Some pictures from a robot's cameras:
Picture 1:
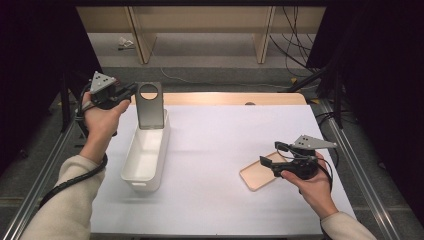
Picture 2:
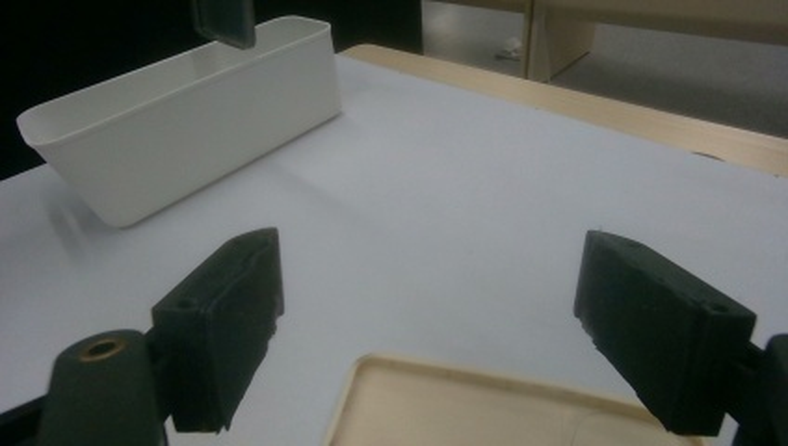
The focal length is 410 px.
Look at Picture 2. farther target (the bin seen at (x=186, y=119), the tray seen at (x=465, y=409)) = the bin
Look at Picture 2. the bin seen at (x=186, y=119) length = 10.2 inches
